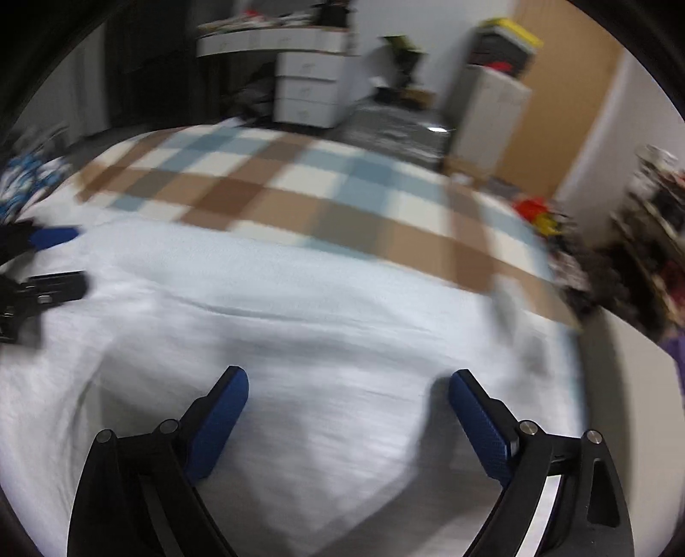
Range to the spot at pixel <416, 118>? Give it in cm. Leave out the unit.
92.2

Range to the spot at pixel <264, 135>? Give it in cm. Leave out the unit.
31.5

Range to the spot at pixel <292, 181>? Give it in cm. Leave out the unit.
24.0

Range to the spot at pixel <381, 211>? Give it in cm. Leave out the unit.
22.8

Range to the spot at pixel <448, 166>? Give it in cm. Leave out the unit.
106.0

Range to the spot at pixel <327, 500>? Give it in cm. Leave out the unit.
7.7

